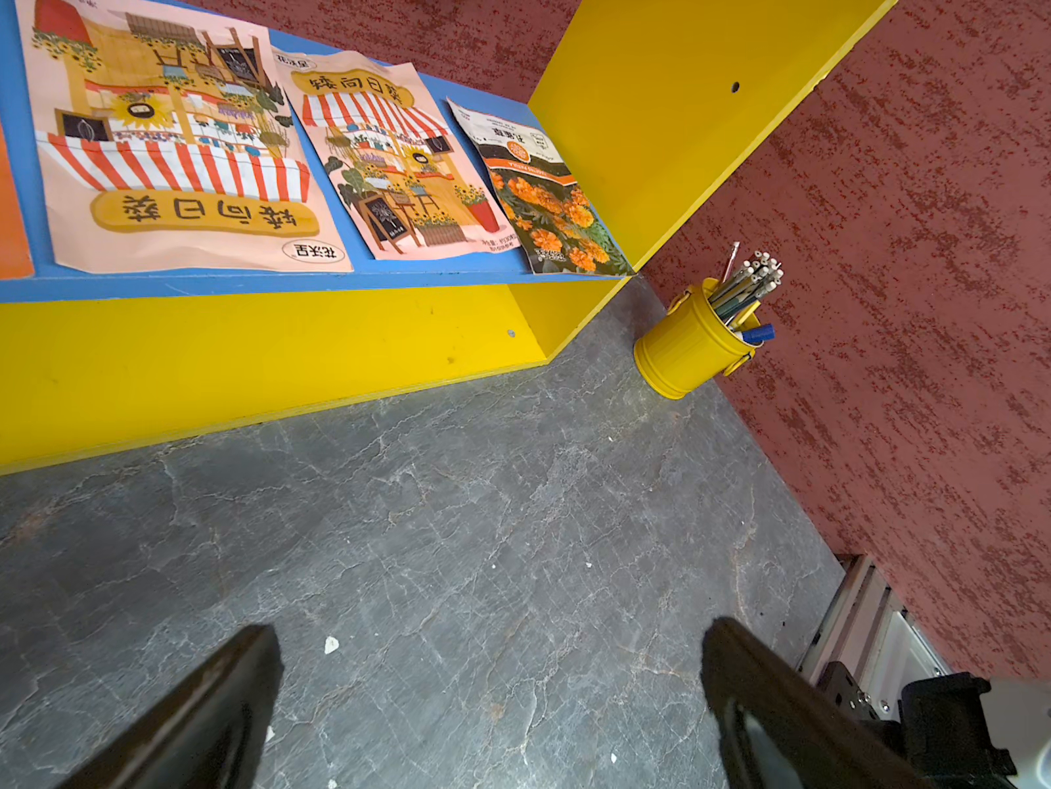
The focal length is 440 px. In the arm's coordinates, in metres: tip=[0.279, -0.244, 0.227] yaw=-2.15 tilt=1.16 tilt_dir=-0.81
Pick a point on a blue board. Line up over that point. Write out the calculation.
Blue board: pixel (58, 283)
Where the gripper would land: (309, 705)
Error right in the picture: about -0.137 m
Error up in the picture: about 0.110 m
Picture right, in the arm's axes = (cos(yaw), sin(yaw)) = (cos(-2.15), sin(-2.15)) = (-0.547, -0.837)
Picture up, in the arm's axes = (-sin(yaw), cos(yaw)) = (0.837, -0.547)
Move = error right * picture right + error up * picture up = -0.137 * (-0.547, -0.837) + 0.110 * (0.837, -0.547) = (0.167, 0.054) m
Target = tip + move = (0.279, -0.244) + (0.167, 0.054) = (0.446, -0.190) m
Length of the move = sqrt(0.167^2 + 0.054^2) = 0.176 m
Lined up before the move (within 0.02 m)? 0.176 >= 0.02, so no
